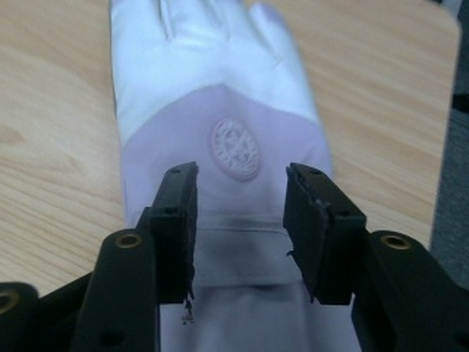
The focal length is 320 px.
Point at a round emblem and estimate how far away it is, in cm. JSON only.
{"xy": [236, 148], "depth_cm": 14.3}
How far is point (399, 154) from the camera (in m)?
0.20
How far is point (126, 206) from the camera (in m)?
0.13
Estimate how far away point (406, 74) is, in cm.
22.3
